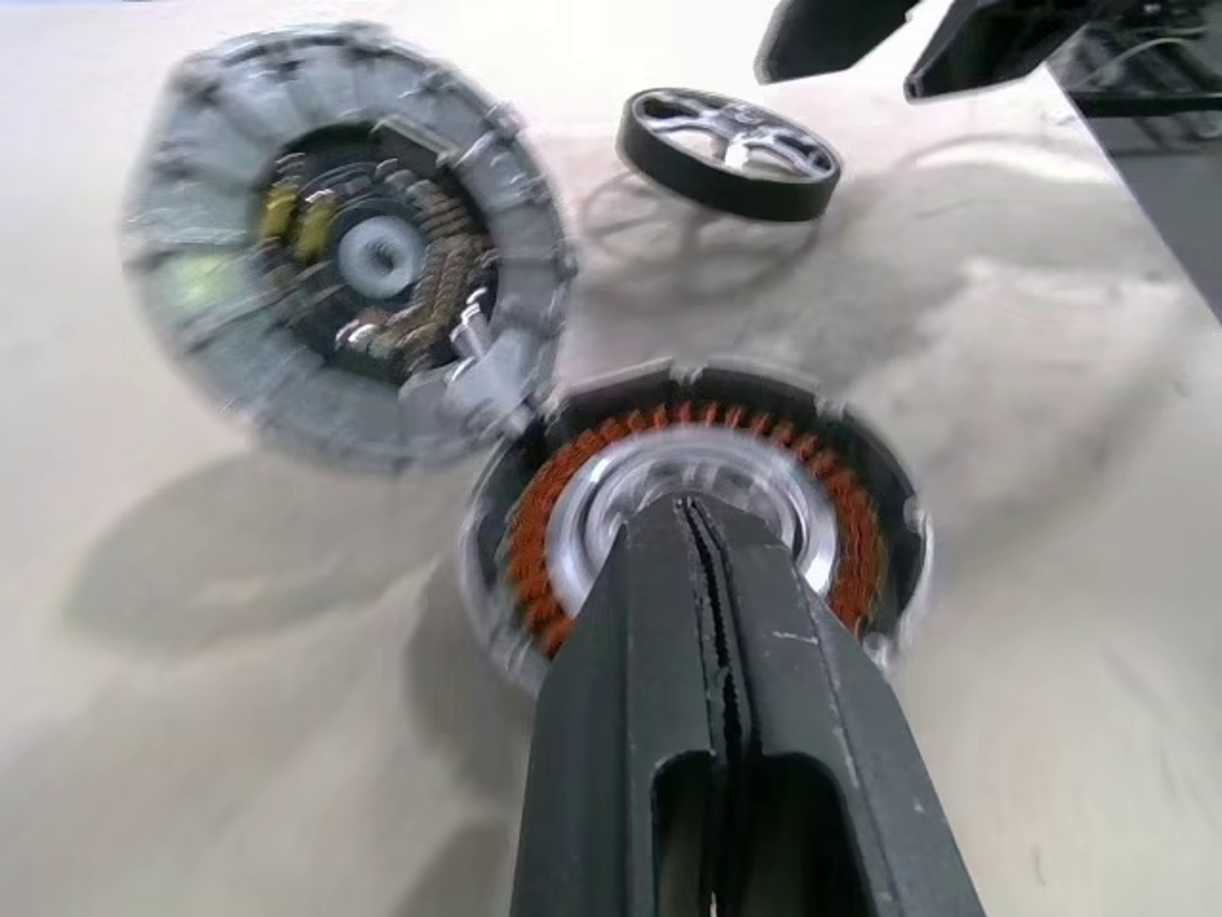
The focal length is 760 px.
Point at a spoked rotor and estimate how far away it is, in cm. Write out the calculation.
Position in the image: (728, 153)
Endpoints: (621, 125), (834, 186)
Apparent span = sqrt((834 - 621)**2 + (186 - 125)**2) = 222 px
Real span ~ 7.9 cm
Distance from the camera = focal length * real span / apparent span = 760 * 7.9 / 222 = 27.0 cm
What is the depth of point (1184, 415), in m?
0.203
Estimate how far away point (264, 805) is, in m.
0.146
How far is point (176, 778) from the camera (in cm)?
15.1
